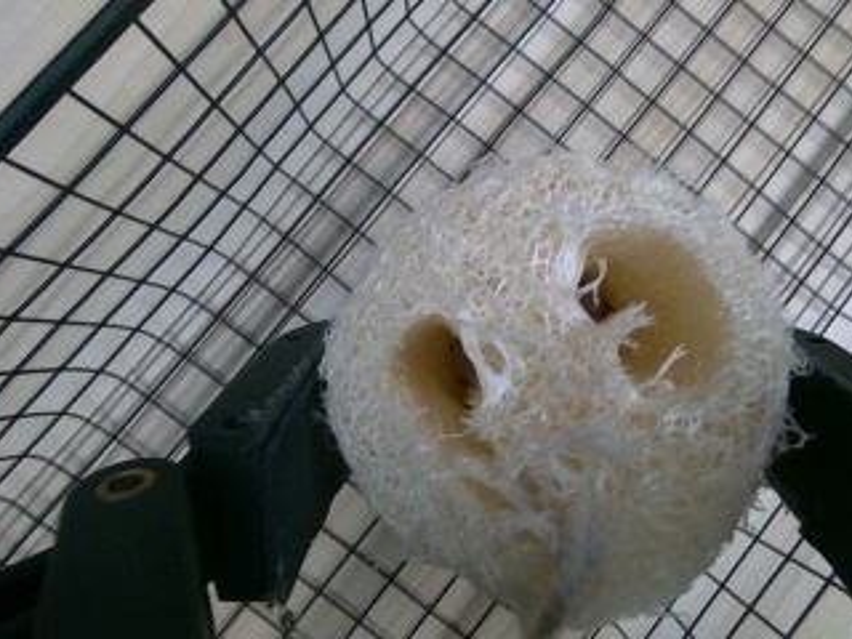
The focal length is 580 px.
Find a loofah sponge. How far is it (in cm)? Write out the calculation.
Position in the image: (560, 363)
Edges: (432, 561), (696, 197)
Span in the image = √((696 − 432)² + (561 − 197)²) = 450 px
Actual span ≈ 5.6 cm
Depth = focal length × actual span / span in the image = 580 × 5.6 / 450 = 7.2 cm
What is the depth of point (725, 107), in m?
0.162
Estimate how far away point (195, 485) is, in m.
0.067
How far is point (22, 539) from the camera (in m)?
0.142
